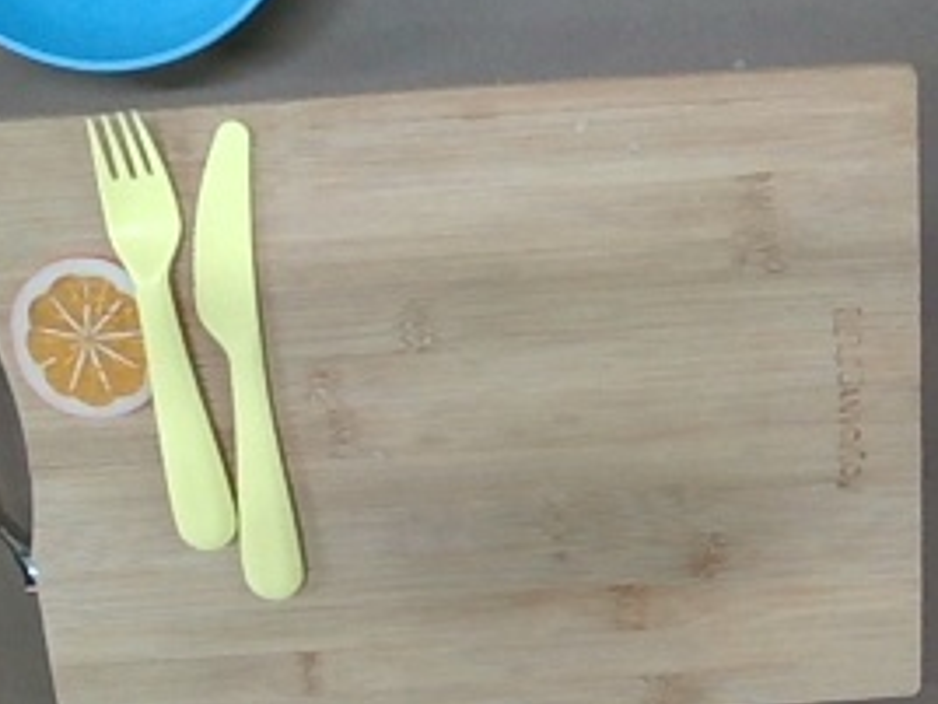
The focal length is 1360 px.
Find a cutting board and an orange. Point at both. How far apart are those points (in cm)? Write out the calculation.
Cutting board: at (600, 323), depth ≈ 48.1 cm
Orange: at (78, 334), depth ≈ 47.4 cm
Difference across the image ≈ 18.3 cm
Depth difference = 48.1 - 47.4 = 0.7 cm
Distance = sqrt(difference across the image^2 + depth difference^2) = sqrt(18.3^2 + 0.7^2) = 18.3 cm
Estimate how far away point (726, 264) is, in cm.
47.7
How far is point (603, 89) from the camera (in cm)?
46.3
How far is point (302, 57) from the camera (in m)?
0.472
